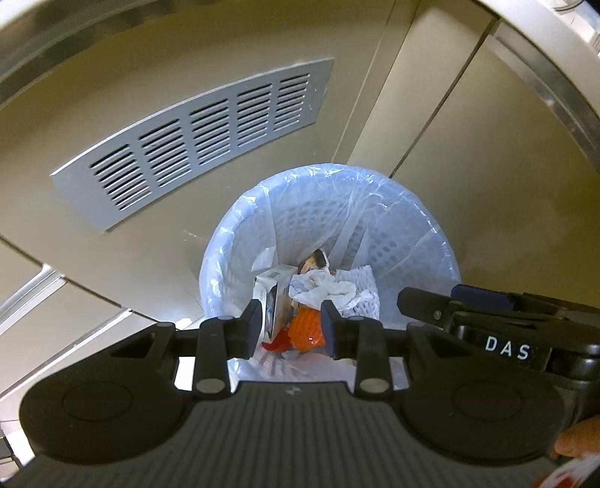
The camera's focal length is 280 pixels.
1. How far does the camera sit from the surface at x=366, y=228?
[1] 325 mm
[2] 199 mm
[1] 325 mm
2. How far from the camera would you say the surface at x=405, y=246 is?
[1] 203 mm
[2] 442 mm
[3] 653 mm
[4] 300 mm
[4] 300 mm
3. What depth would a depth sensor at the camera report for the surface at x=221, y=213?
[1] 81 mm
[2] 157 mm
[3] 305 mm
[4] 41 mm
[3] 305 mm
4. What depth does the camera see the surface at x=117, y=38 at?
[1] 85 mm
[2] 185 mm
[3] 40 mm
[1] 85 mm
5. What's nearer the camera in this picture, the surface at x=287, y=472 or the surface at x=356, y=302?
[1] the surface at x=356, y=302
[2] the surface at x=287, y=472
[2] the surface at x=287, y=472
